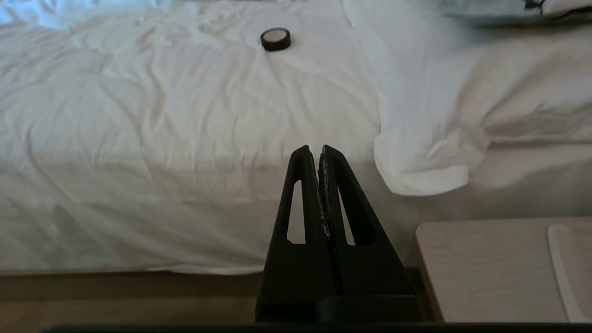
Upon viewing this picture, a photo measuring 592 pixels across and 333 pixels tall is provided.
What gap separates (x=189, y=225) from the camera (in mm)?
418

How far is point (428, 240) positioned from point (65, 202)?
1.523ft

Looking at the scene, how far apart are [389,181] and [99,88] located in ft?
1.443

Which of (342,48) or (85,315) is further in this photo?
(85,315)

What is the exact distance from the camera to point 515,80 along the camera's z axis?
0.279m

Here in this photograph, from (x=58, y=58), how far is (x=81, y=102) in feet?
0.659

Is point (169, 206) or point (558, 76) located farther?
point (169, 206)

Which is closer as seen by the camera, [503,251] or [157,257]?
[503,251]

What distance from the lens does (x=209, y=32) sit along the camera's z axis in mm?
595

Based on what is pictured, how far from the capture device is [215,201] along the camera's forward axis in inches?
15.28

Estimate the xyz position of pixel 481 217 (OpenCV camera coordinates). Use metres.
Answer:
(0.236, 0.062, 0.379)

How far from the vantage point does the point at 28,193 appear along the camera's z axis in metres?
0.394

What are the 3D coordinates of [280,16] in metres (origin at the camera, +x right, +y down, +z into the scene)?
(-0.035, -0.332, 0.648)

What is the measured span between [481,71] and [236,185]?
29.2 centimetres

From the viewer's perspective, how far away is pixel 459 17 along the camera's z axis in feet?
0.833

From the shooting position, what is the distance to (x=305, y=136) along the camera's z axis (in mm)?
367

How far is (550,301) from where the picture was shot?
273 millimetres
